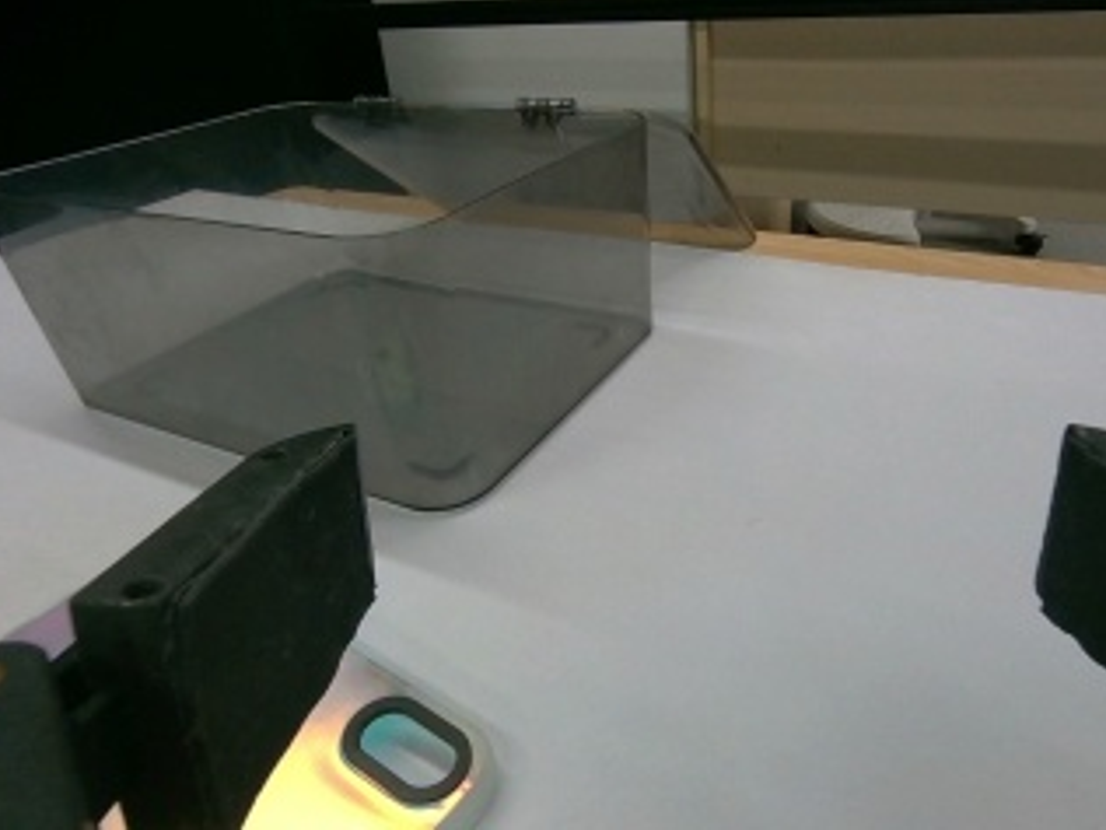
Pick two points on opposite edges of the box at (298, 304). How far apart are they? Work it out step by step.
Physical span ≈ 25.4 cm
Opposite edges: (29, 304), (649, 304)
Apparent span = 649 - 29 = 620 px
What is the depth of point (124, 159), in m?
0.343
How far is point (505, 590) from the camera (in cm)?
22.5
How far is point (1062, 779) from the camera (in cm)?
16.5
